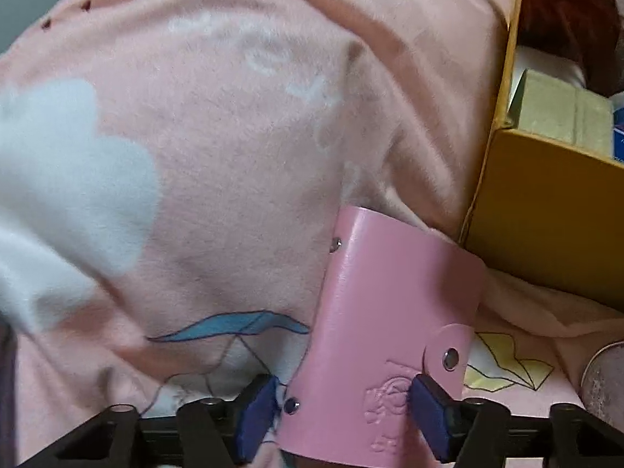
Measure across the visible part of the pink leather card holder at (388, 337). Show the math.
Real size ≈ 10.3 cm
Edge pixels: (351, 467), (422, 231)
Apparent size = √((422 − 351)² + (467 − 231)²) = 246 px
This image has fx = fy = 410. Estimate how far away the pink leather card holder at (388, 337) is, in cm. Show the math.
Depth = focal length × real size ÷ apparent size = 410 × 10.3 ÷ 246 = 17.2 cm
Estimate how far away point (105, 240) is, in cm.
9.5
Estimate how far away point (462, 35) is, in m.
0.190
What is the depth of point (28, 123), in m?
0.091
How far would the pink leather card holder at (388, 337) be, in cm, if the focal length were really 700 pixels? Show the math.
Depth = focal length × real size ÷ apparent size = 700 × 10.3 ÷ 246 = 29.3 cm
